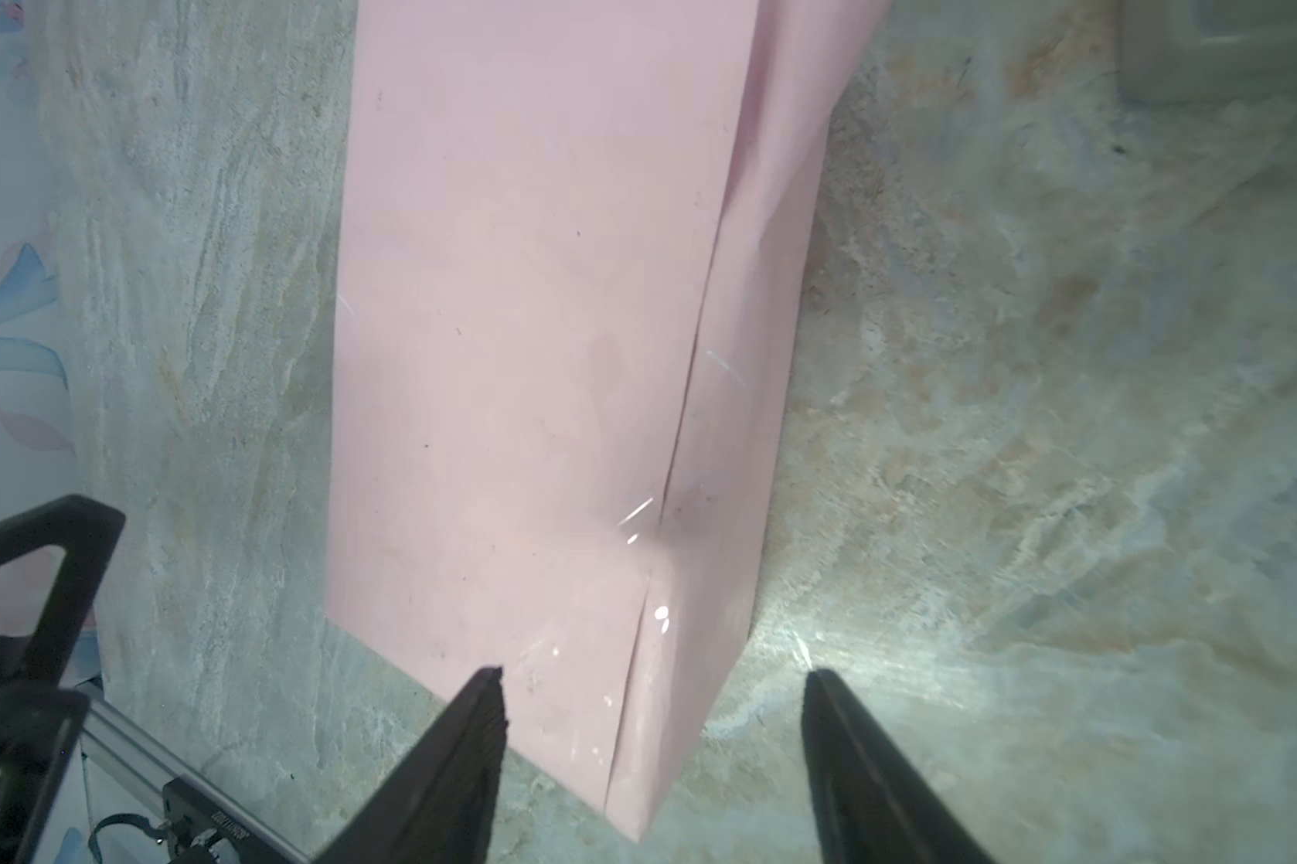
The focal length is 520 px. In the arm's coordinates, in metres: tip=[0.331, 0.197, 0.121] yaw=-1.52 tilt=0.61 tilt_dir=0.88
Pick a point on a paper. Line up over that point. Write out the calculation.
Paper: at (597, 90)
Going straight down, the gripper lands at: (728, 598)
Error right in the picture ≈ -0.024 m
Error up in the picture ≈ 0.114 m
Picture right, in the arm's axes = (cos(yaw), sin(yaw)) = (cos(-1.52), sin(-1.52)) = (0.051, -0.999)
Picture up, in the arm's axes = (-sin(yaw), cos(yaw)) = (0.999, 0.051)
Move = error right × picture right + error up × picture up = -0.024 × (0.051, -0.999) + 0.114 × (0.999, 0.051) = (0.113, 0.030) m
New position = tip + move = (0.331, 0.197) + (0.113, 0.030) = (0.444, 0.227) m
Length of the move = √(0.113² + 0.030²) = 0.117 m
Lined up to begin with (within 0.02 m)? 0.117 ≥ 0.02, so no
